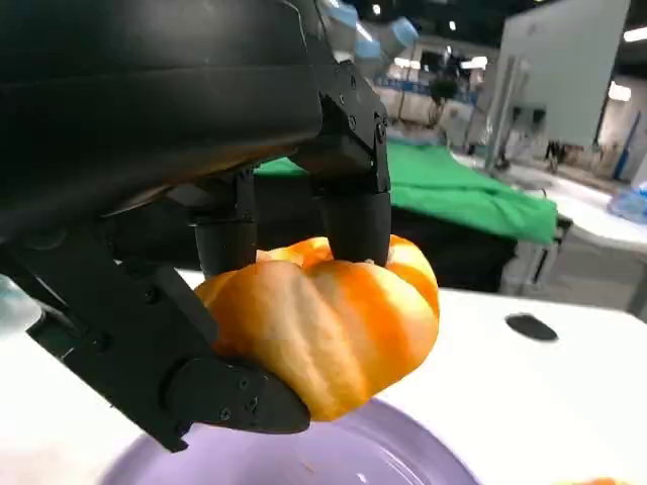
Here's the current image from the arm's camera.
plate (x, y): 394,455
